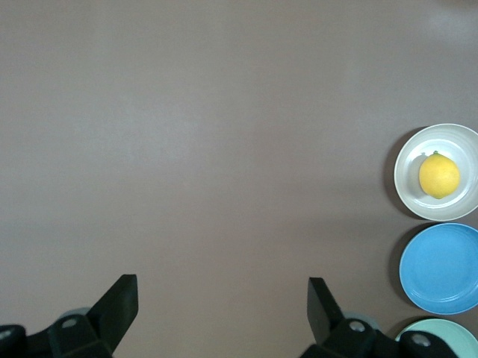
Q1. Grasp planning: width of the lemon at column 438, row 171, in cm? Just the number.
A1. 7.3

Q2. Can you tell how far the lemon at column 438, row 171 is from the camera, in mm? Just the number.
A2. 538

